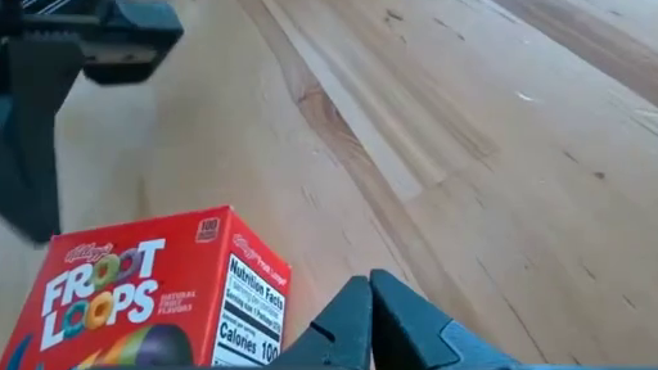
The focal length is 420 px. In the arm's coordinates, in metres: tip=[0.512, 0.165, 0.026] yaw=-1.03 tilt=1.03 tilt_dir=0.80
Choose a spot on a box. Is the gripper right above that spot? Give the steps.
Box: pixel (160, 292)
Going straight down, the gripper lands at: (398, 323)
Gap right in the image ≈ -0.056 m
Gap up in the image ≈ 0.001 m
Image right, in the arm's axes = (cos(yaw), sin(yaw)) = (cos(-1.03), sin(-1.03)) = (0.515, -0.857)
Image up, in the arm's axes = (-sin(yaw), cos(yaw)) = (0.857, 0.515)
Move = gap right × image right + gap up × image up = -0.056 × (0.515, -0.857) + 0.001 × (0.857, 0.515) = (-0.028, 0.049) m
New position = tip + move = (0.512, 0.165) + (-0.028, 0.049) = (0.484, 0.214) m
Length of the move = √((-0.028)² + 0.049²) = 0.056 m
Lined up (within 0.02 m)? 0.056 ≥ 0.02, so no
